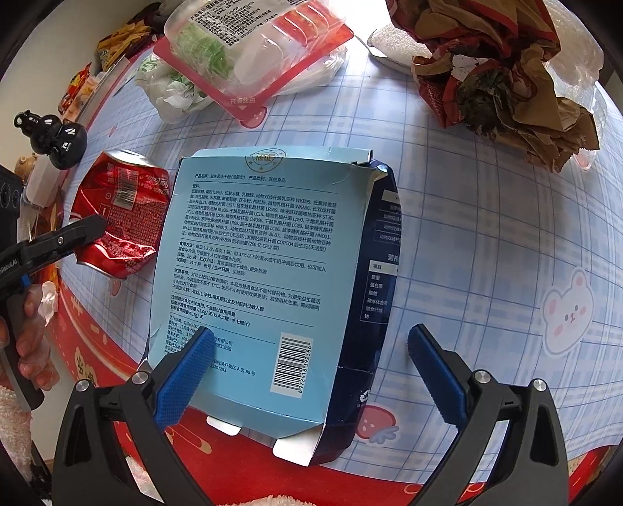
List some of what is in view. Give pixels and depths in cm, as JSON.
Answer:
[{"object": "flattened light-blue cardboard box", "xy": [257, 280], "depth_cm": 11.7}]

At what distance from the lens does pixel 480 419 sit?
0.146 ft

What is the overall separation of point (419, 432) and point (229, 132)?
25.4 centimetres

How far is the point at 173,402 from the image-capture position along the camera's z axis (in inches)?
2.59

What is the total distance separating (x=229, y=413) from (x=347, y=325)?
0.084 metres

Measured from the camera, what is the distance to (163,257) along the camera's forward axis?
0.405ft

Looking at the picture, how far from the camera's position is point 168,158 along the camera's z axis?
0.188 m

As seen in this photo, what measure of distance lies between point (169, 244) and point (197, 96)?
0.427 ft

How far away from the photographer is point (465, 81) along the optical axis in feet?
0.279

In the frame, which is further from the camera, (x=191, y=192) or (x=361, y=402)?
(x=191, y=192)

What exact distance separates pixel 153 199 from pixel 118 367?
0.179 m

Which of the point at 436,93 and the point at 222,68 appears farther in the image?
the point at 222,68

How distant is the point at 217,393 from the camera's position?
0.357ft

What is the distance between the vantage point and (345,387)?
0.104 meters

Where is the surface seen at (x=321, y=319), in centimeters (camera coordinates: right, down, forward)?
(0.5, 2.9, 11.1)

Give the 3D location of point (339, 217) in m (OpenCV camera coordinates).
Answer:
(0.014, -0.020, 0.113)

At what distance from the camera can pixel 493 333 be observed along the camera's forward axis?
0.102m
